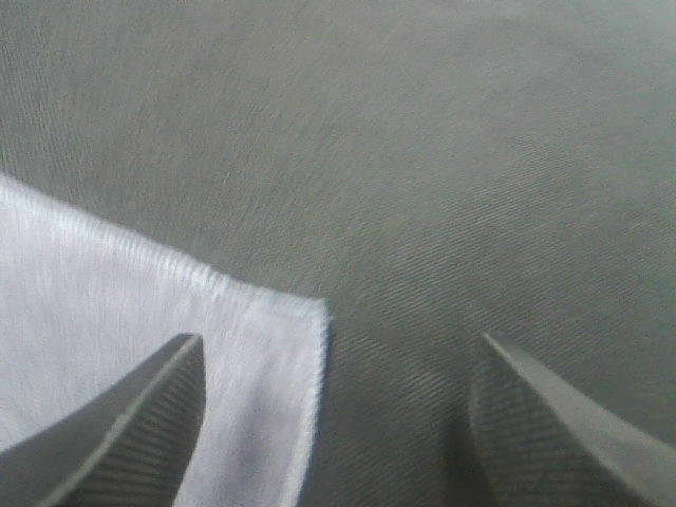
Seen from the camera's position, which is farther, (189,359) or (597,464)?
(189,359)

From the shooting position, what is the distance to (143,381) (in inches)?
3.62

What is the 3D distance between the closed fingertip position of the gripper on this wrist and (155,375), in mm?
42

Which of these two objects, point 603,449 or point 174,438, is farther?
point 174,438

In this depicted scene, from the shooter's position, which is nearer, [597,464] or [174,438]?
[597,464]

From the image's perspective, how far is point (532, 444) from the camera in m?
0.090

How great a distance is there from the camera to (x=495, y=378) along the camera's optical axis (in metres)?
0.105

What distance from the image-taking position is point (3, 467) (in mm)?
67

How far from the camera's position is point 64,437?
75 mm

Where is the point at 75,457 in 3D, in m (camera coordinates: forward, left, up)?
(0.070, 0.034, -0.029)

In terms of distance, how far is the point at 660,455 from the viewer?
7.2 cm

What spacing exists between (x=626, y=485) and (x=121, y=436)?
0.067m

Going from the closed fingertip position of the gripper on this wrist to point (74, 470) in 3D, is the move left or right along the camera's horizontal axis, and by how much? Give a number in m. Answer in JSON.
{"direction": "left", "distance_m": 0.033}

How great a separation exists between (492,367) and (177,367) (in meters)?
0.062

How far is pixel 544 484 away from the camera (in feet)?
0.282

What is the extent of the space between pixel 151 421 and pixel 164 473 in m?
0.013

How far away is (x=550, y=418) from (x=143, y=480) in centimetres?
6.5

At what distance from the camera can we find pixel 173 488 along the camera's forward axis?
0.100 meters

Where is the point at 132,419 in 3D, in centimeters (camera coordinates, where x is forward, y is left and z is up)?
(8.1, 3.1, -2.8)

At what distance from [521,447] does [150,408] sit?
0.065 m

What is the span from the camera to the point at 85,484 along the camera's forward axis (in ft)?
0.214

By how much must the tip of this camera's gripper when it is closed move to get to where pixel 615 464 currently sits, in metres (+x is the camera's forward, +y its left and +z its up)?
(-0.051, -0.036, 0.001)

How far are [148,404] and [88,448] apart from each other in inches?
0.59

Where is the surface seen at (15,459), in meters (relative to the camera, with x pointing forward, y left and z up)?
(0.069, 0.042, -0.029)
